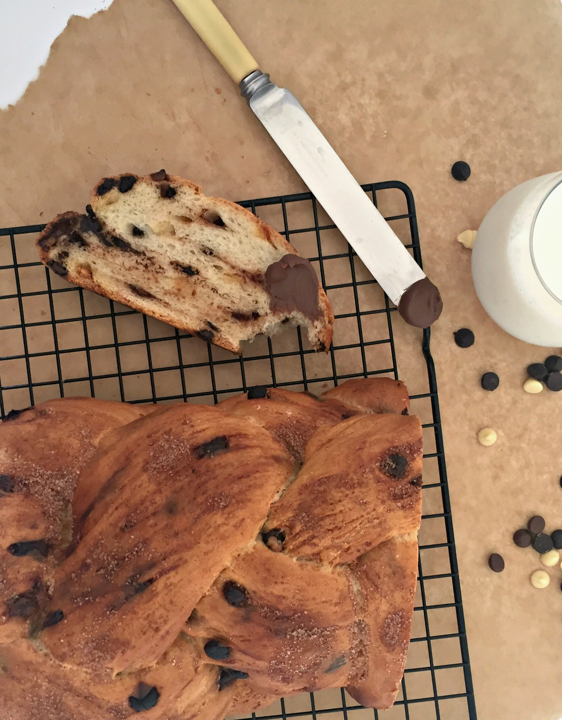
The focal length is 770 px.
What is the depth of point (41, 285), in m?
0.426
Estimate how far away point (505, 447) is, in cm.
44.1
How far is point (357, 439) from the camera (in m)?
0.346
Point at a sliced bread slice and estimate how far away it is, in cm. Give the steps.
Pixel: (186, 260)
Edge pixels: (57, 217), (331, 310)
Span in the image = √((331 - 57)² + (310 - 217)²) = 289 px
True span ≈ 14.6 cm
Distance from the camera = focal length · true span / span in the image = 770 · 14.6 / 289 = 38.9 cm
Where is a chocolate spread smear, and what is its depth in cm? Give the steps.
Pixel: (293, 286)
Edge pixels: (278, 260), (311, 319)
Span in the image = √((311 - 278)² + (319 - 260)²) = 68 px
True span ≈ 3.3 cm
Distance from the camera = focal length · true span / span in the image = 770 · 3.3 / 68 = 37.4 cm
